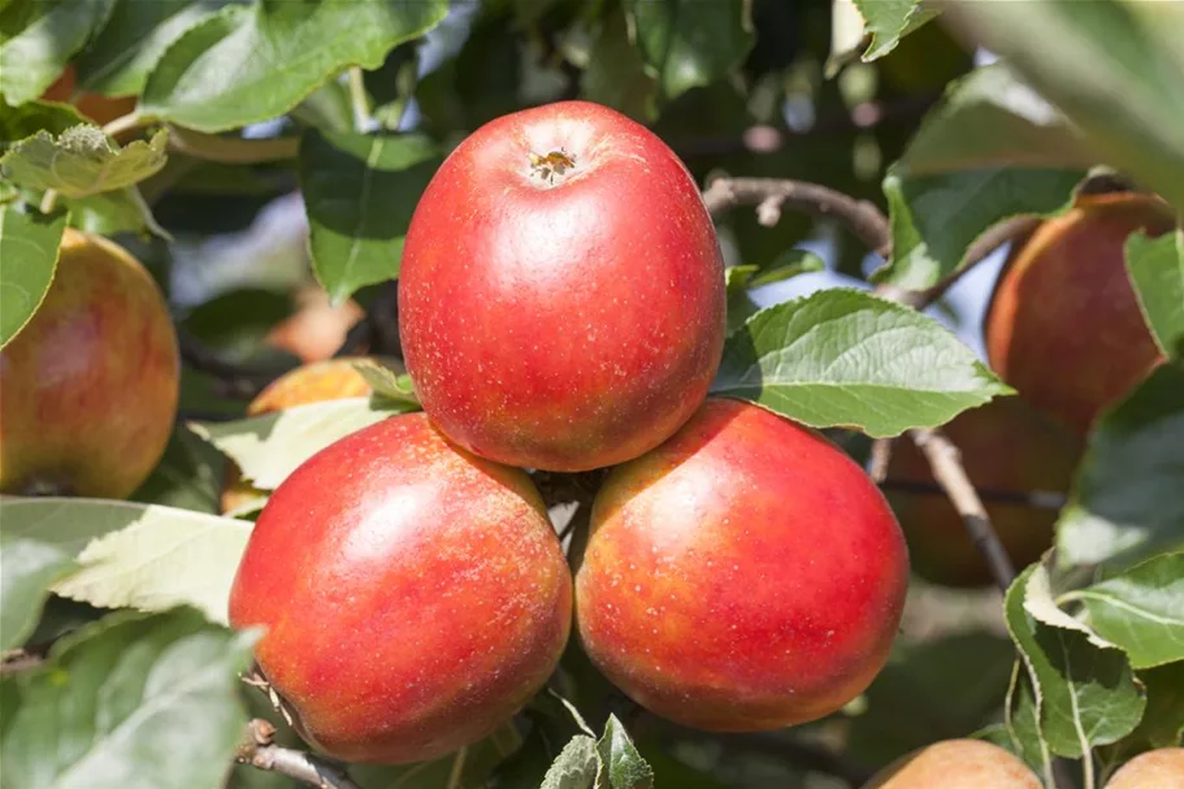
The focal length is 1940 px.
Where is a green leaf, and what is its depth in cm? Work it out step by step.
Position in the image: (853, 364)
Edge pixels: (725, 351), (1009, 390)
Apparent size = √((1009 - 725)² + (390 - 351)²) = 287 px
Physical size ≈ 6.5 cm
Distance = focal length · physical size / apparent size = 1940 · 6.5 / 287 = 43.9 cm
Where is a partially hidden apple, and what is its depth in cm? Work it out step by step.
Position in the image: (560, 291)
Edge pixels: (555, 468), (568, 102)
Apparent size = √((568 - 555)² + (468 - 102)²) = 366 px
Physical size ≈ 7.4 cm
Distance = focal length · physical size / apparent size = 1940 · 7.4 / 366 = 39.2 cm
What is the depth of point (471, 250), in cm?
39.0
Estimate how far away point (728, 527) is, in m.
0.396
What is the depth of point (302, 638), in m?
0.391
